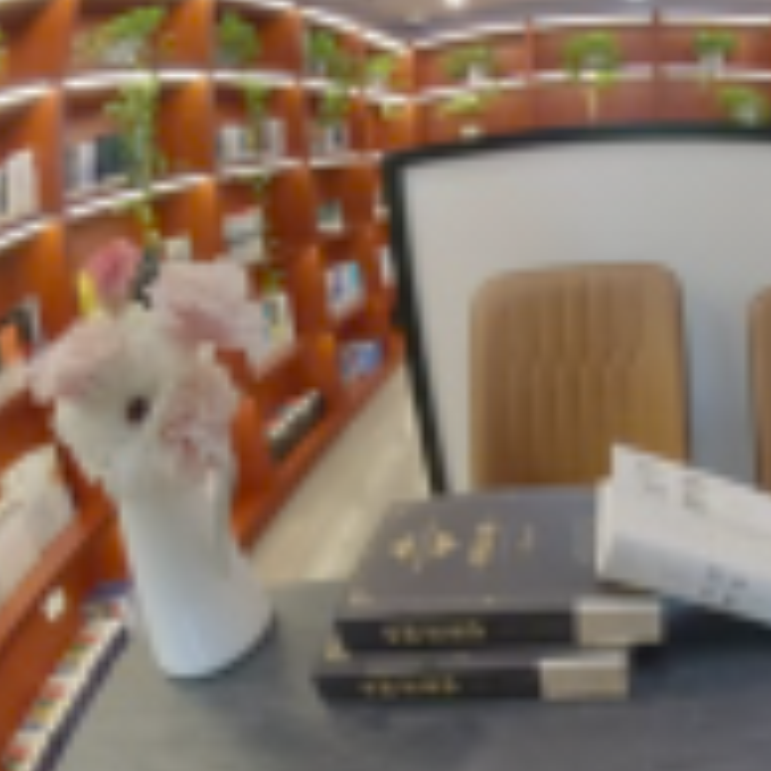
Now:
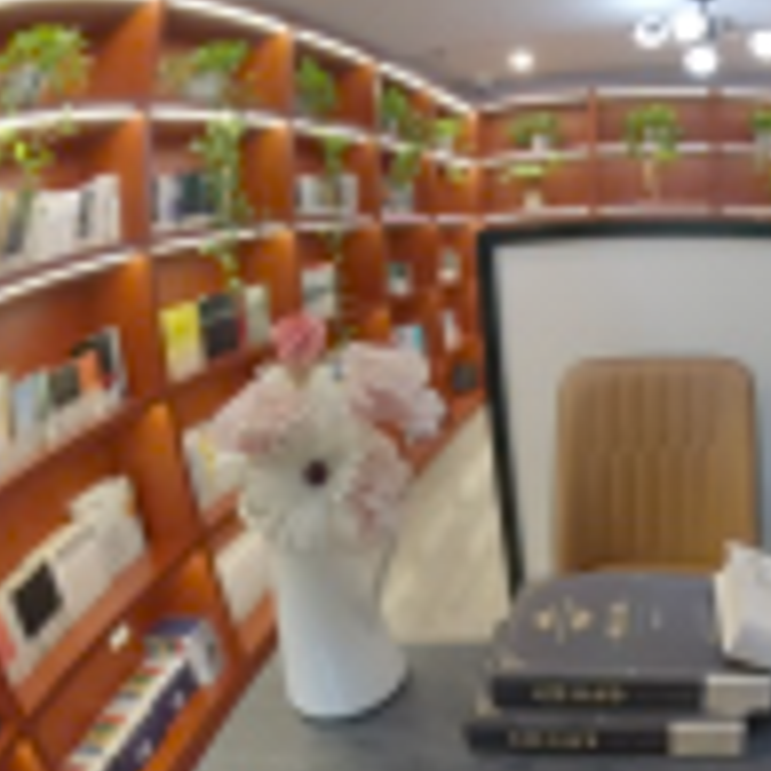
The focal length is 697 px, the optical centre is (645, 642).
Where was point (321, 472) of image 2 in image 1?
[141, 408]
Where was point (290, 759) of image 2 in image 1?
[150, 725]
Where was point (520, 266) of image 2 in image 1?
[431, 185]
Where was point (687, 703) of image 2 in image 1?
[559, 636]
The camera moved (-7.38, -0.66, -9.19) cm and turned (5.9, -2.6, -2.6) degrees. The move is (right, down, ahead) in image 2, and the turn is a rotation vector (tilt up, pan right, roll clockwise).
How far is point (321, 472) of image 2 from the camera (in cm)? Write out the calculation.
Same point in image 1: (141, 408)
Lens distortion: too large to triangulate
Estimated depth ≈ 49.2 cm
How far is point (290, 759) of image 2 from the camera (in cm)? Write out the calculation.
Same point in image 1: (150, 725)
Lens distortion: too large to triangulate
Estimated depth ≈ 58.1 cm
